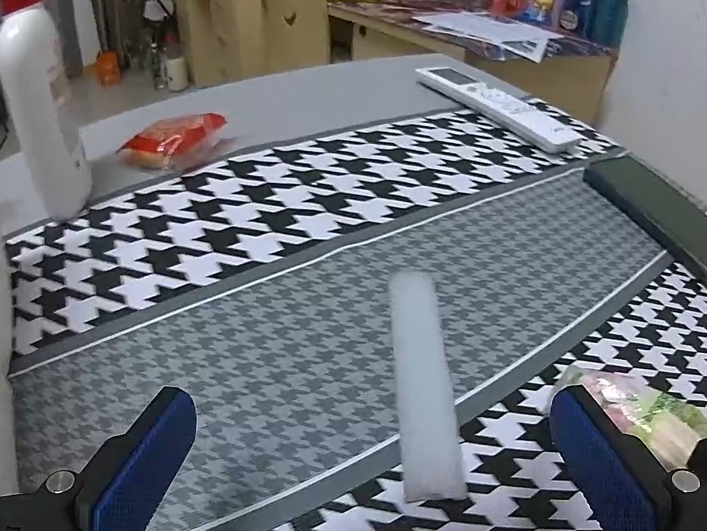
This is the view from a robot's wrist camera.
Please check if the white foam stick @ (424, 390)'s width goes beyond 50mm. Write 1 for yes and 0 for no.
0
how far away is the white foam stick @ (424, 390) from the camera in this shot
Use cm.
16cm
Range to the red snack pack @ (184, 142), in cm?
26cm
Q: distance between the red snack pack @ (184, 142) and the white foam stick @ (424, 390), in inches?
9in
